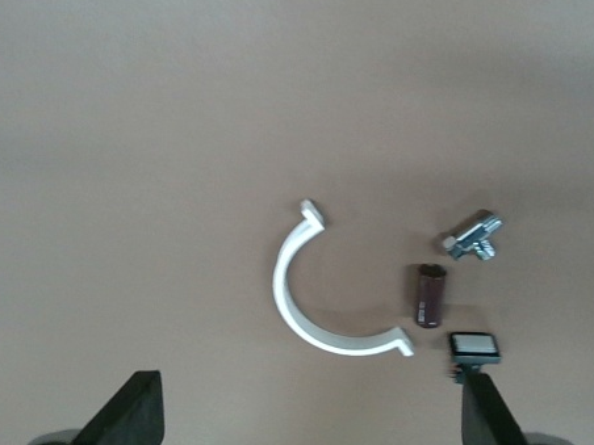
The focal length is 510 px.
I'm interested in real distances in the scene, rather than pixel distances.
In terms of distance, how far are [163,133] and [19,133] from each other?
0.139 m

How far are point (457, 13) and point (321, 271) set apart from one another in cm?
27.9

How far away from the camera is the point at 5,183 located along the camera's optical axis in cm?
52.9

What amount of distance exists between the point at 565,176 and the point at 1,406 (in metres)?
0.685

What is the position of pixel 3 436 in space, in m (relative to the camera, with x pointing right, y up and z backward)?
(-0.357, -0.261, -0.661)

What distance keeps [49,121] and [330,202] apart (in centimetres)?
27.7

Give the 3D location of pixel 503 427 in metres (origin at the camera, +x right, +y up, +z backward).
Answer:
(0.049, -0.048, -0.117)

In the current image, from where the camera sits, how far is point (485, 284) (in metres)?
0.520

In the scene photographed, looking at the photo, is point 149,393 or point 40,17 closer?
point 149,393

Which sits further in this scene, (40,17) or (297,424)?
(297,424)

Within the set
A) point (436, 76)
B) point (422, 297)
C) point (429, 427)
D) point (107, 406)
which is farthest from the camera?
point (429, 427)

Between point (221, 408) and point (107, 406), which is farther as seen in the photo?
point (221, 408)

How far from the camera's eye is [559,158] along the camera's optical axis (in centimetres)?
46.2

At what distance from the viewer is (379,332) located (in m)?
0.554

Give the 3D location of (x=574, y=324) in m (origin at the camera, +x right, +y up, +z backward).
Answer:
(0.302, -0.112, -0.529)

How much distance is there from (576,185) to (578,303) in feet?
0.444

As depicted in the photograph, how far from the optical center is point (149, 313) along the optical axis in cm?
57.2

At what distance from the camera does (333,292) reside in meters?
0.541

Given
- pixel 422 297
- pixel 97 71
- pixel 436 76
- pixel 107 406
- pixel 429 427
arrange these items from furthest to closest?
pixel 429 427
pixel 422 297
pixel 97 71
pixel 436 76
pixel 107 406

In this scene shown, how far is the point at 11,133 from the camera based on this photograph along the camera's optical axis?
1.666ft

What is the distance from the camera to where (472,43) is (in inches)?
17.02

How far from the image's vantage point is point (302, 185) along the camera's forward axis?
0.499m

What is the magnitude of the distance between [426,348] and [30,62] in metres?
0.485
